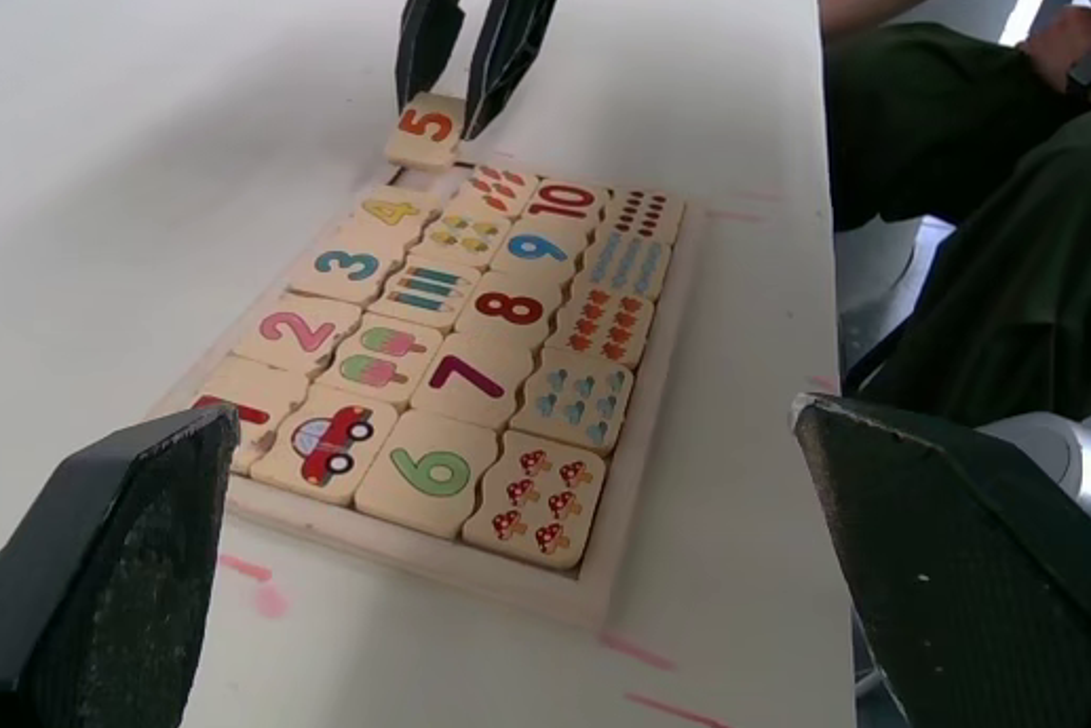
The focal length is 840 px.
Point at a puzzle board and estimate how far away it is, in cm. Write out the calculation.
Position in the image: (444, 382)
Edges: (256, 306), (655, 418)
Size in pixels = √((655 - 256)² + (418 - 306)²) = 414 px
Actual size ≈ 12.6 cm
Distance = focal length · actual size / size in pixels = 840 · 12.6 / 414 = 25.6 cm
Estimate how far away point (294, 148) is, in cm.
35.9
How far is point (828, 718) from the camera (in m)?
0.17
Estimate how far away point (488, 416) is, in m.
0.23
